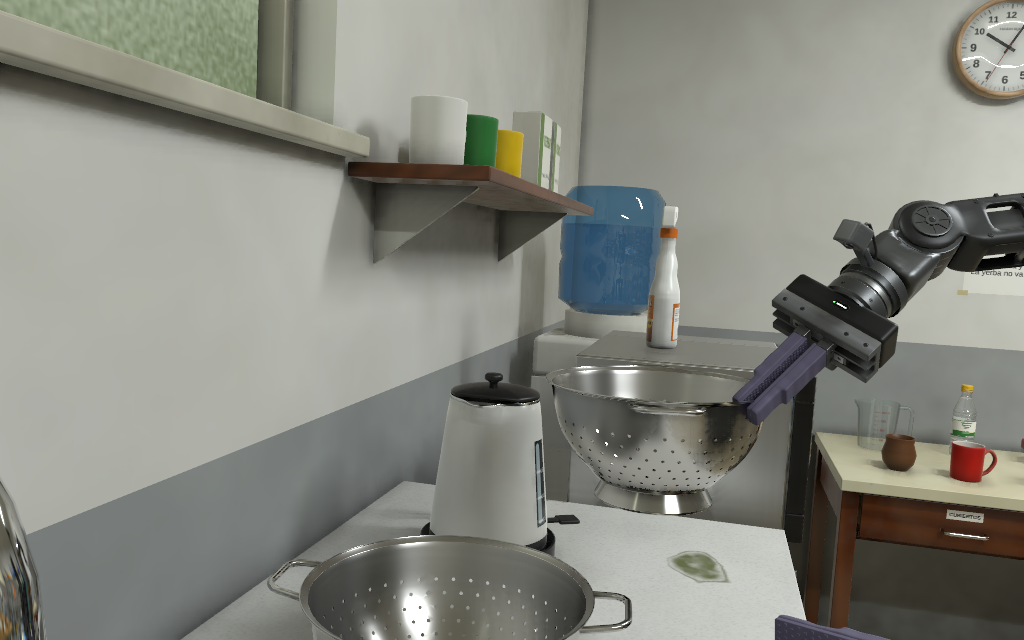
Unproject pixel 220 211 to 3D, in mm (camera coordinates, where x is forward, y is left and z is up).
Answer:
(824, 296, 110)

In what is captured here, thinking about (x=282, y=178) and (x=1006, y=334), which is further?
(x=1006, y=334)

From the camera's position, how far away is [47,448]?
2.065 ft

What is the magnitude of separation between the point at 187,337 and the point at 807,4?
245.0cm

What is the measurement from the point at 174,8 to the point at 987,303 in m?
2.514

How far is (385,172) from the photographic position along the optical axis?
1.076m

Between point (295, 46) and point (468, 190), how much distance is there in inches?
11.60

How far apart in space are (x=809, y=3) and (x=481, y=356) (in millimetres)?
1706

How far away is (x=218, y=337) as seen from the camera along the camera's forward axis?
0.837 metres

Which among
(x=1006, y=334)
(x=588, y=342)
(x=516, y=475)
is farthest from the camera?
(x=1006, y=334)

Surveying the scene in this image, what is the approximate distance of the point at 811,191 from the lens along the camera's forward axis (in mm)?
2651

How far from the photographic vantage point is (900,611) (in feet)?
8.791

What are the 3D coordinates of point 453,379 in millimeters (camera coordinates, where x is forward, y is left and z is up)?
(1620, 117, -119)

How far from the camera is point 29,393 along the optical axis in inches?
23.97

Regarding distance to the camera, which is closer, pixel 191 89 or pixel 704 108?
pixel 191 89

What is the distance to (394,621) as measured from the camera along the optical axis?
2.463ft

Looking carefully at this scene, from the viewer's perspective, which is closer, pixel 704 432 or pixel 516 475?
pixel 704 432

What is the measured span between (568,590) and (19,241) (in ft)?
1.701

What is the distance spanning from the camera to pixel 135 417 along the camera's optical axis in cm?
72.4

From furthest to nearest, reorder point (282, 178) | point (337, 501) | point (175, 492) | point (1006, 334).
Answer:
1. point (1006, 334)
2. point (337, 501)
3. point (282, 178)
4. point (175, 492)

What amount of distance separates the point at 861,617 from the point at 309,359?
7.865 feet

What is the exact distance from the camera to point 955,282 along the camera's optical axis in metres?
2.566

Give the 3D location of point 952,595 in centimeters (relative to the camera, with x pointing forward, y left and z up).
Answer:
(263.7, -143.2, -89.6)
